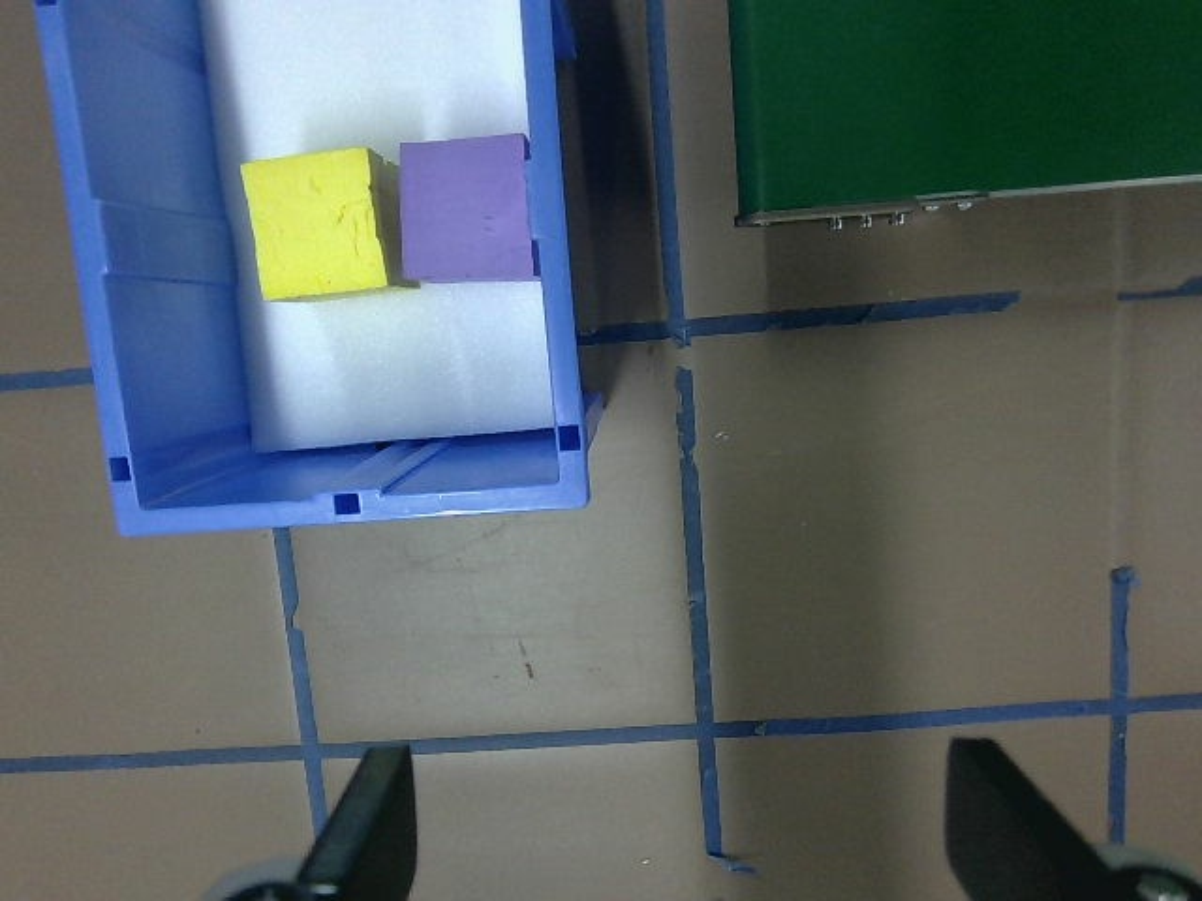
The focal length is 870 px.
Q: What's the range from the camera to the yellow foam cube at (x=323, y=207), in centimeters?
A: 38.6 cm.
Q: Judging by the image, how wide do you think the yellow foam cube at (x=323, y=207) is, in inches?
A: 2.5 in.
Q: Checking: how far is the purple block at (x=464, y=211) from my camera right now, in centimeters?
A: 38.2 cm.
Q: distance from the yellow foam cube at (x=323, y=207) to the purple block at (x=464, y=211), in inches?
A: 2.5 in.
